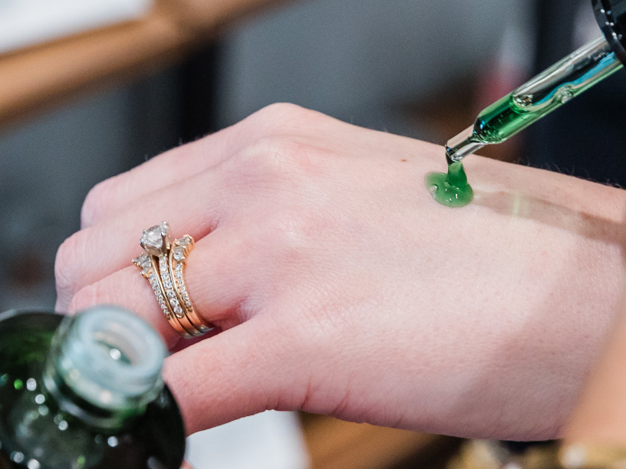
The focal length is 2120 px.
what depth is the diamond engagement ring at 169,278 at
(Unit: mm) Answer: 452
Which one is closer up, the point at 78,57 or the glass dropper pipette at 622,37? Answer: glass dropper pipette at 622,37
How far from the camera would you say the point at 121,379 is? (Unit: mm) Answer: 342
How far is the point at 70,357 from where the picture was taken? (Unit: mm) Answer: 344
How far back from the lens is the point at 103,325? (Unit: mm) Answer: 344
